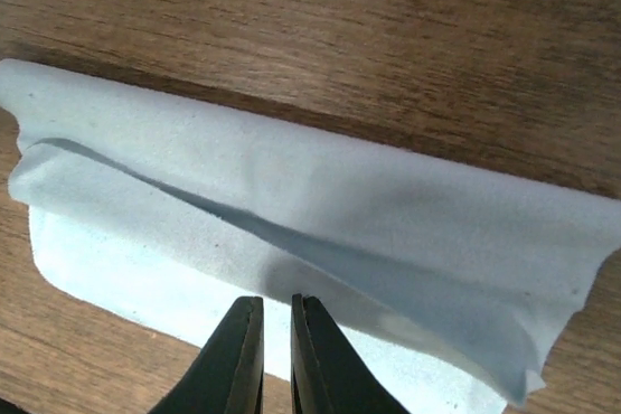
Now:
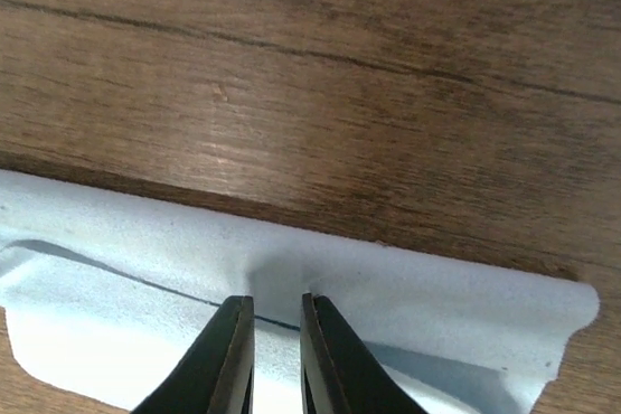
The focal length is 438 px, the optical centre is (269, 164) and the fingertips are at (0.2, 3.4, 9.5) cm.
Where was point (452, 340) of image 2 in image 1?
[473, 260]
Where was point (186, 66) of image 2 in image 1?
out of view
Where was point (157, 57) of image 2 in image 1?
out of view
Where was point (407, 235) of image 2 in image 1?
[434, 143]
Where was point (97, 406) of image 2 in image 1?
[110, 319]
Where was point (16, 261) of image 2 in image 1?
[42, 157]
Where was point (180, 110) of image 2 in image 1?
[210, 1]
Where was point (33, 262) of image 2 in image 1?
[58, 159]
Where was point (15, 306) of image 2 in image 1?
[38, 203]
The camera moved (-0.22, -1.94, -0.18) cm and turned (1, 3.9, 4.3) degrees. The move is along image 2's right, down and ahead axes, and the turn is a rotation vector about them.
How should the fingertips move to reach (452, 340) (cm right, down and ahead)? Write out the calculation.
In image 1: (473, 260)
Lens distortion: small
Corrected for the turn = (473, 260) rotated by (-1, -3.9, -4.3) degrees = (445, 251)
Parallax in y = 251 - 340 = -89 px
Pixels from centre = 251 - 164 = 87 px
Depth = (focal length × move down - pixels from centre × move ahead) / parallax = (438 × (-1.94) - 87 × (-0.18)) / (-89) = (-849.72 - (-15.66)) / (-89) = -834.06 / (-89) = 9.4 cm
Right of the camera = (x - centre x) × depth / focal length = (452 - 269) × 9.4 / 438 = 3.9 cm
Down from the camera = (y - centre y) × depth / focal length = (340 - 164) × 9.4 / 438 = 3.8 cm
Offset = (right, down, depth) - fingertips = (3.9, 3.8, 9.4) - (0.2, 3.4, 9.5) = (3.7, 0.4, -0.1) cm
Between the fingers? maybe
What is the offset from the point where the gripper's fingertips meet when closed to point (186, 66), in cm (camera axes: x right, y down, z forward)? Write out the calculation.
In image 1: out of view, so can't triangulate
Depth ≈ 8.8 cm
Right of the camera = (x - centre x) × depth / focal length = (186 - 269) × 8.8 / 438 = -1.7 cm
Down from the camera = (y - centre y) × depth / focal length = (66 - 164) × 8.8 / 438 = -2.0 cm
Offset = (right, down, depth) - fingertips = (-1.7, -2.0, 8.8) - (0.2, 3.4, 9.5) = (-1.9, -5.4, -0.7) cm
Between the fingers? no
